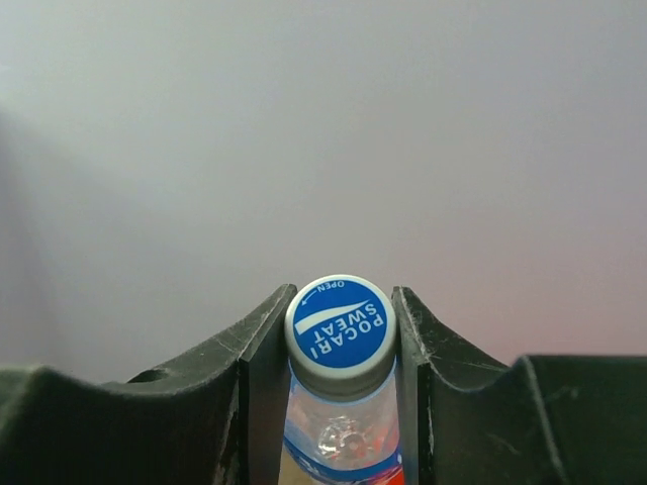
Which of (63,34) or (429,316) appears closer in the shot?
(429,316)

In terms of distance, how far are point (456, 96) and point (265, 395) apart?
1.914 feet

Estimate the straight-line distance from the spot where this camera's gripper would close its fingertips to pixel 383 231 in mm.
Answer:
532

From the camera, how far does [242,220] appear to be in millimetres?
727

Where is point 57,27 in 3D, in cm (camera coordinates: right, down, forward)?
(-41.7, -33.8, 72.2)

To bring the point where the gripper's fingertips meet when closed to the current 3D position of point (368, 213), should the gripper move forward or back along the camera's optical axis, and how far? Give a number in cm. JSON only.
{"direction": "forward", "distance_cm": 52.2}

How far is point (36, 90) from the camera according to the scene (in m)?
0.76

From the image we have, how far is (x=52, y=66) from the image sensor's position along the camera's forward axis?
74.3 centimetres

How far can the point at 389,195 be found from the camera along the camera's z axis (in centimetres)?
65.5

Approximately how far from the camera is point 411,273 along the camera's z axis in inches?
26.72

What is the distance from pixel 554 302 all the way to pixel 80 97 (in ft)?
2.68

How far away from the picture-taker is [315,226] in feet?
2.29

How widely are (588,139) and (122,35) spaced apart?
0.70 m

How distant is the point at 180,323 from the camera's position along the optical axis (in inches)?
32.32

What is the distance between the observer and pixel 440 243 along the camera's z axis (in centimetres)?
65.4

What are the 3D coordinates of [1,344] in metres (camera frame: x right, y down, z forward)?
(-0.565, 0.179, 0.823)

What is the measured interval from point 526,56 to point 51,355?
0.99 meters

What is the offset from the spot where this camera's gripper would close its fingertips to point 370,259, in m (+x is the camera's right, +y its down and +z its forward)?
(0.067, 0.008, 0.541)

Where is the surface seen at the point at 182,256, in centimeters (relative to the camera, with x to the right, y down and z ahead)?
(-23.9, 2.3, 77.4)

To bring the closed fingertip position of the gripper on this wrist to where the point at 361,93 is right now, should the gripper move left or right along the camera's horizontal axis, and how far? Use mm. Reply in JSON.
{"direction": "right", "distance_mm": 47}

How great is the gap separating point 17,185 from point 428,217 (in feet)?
2.33

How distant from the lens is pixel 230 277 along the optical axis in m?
0.76

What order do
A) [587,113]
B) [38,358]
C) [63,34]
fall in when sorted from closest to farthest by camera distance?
[587,113], [63,34], [38,358]

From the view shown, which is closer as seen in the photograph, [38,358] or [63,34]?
[63,34]

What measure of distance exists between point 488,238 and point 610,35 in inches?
12.07

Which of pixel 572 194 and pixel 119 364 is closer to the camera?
pixel 572 194

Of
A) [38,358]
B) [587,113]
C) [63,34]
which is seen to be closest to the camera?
[587,113]
